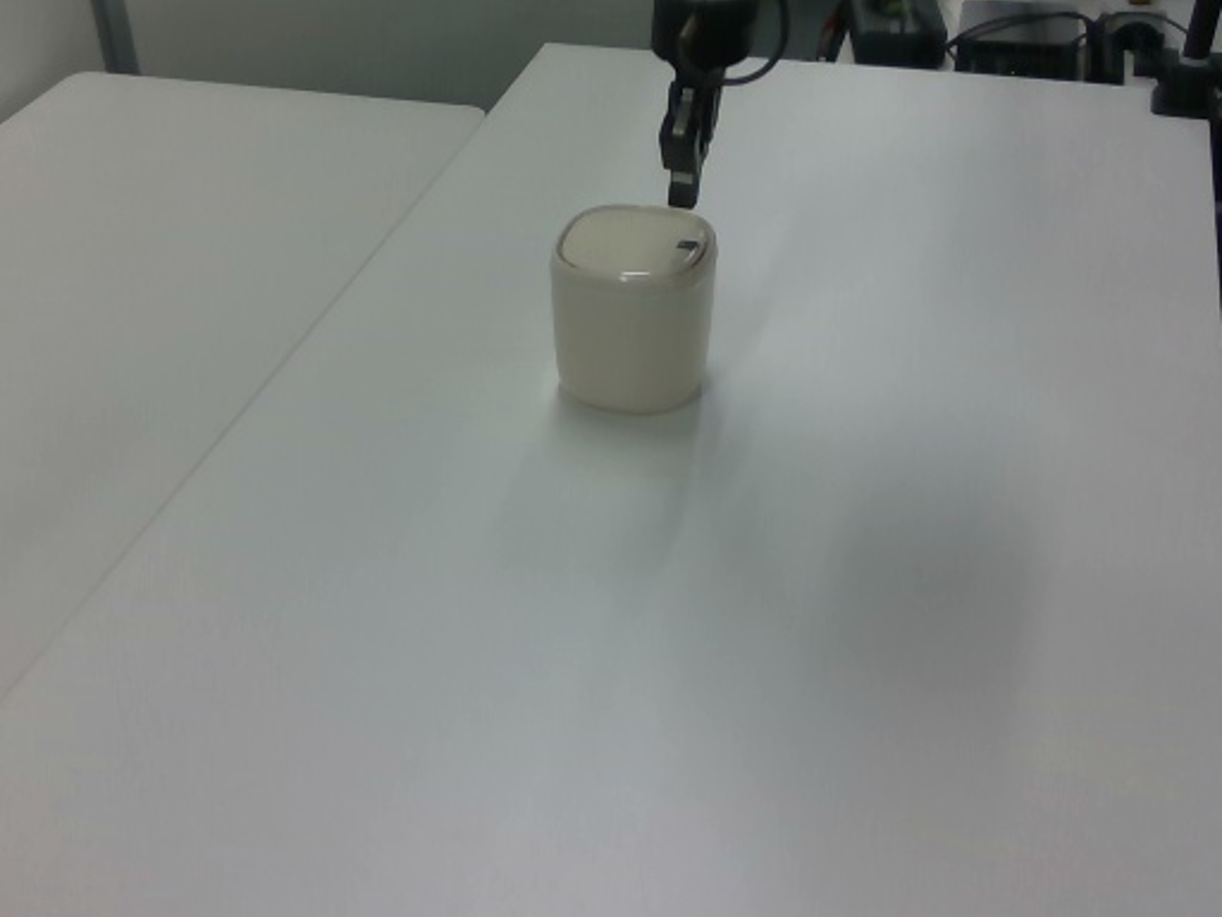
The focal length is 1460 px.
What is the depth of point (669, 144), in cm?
107.4
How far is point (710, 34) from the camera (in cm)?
103.5
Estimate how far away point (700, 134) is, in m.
1.104
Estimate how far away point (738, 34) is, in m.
1.041
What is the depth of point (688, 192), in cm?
113.9
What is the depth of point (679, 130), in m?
1.061
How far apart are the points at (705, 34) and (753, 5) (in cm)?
4.0
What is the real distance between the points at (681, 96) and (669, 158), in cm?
5.0
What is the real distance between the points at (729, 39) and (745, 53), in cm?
2.5
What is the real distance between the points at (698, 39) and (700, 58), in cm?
1.4
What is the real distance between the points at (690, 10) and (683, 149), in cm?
10.1
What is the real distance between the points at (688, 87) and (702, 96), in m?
0.014
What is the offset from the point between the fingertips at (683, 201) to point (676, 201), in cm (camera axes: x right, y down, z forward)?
-0.8, 0.2, -1.3
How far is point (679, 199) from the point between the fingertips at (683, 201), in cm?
1.7
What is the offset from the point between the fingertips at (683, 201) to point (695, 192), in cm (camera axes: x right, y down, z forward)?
0.7, -0.5, -1.7
